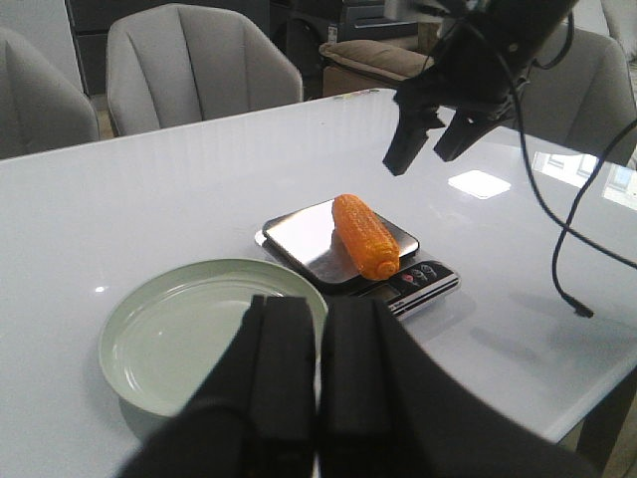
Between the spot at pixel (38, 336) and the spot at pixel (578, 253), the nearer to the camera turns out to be the spot at pixel (38, 336).
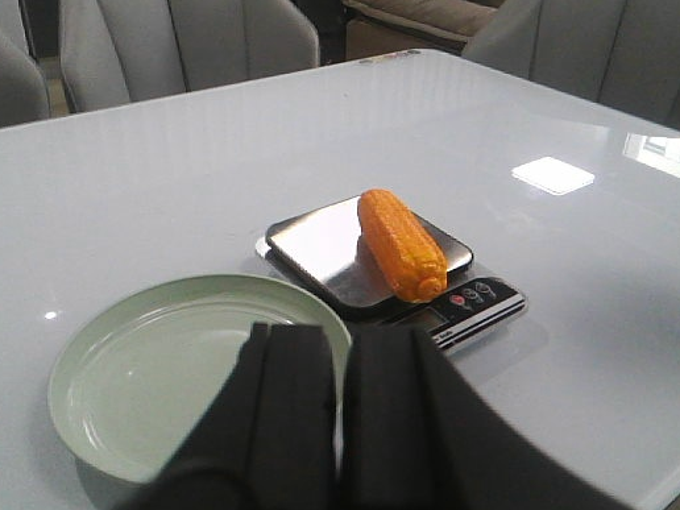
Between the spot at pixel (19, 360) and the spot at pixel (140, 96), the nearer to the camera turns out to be the spot at pixel (19, 360).
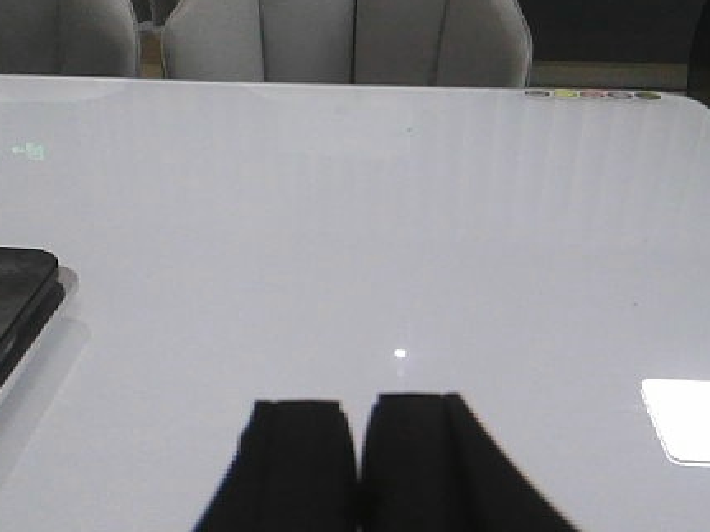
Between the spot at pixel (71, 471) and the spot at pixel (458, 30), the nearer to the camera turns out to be the spot at pixel (71, 471).
